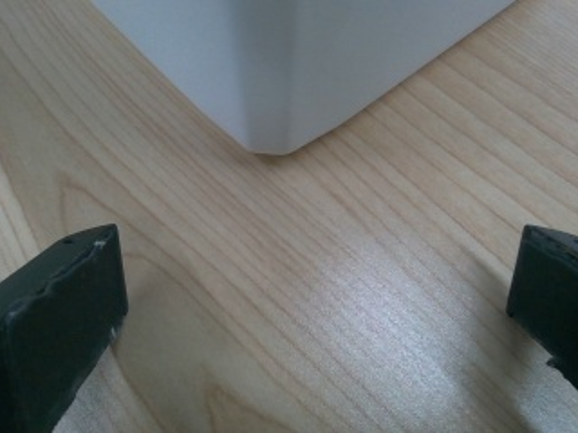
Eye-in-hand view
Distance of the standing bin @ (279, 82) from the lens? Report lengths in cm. 8.6 cm
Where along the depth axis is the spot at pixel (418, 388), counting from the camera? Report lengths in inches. 3.5 in
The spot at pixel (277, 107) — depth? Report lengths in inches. 3.6 in
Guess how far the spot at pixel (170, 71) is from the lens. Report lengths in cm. 11.9 cm
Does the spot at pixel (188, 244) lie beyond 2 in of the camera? Yes
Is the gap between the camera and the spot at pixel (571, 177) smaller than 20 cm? Yes
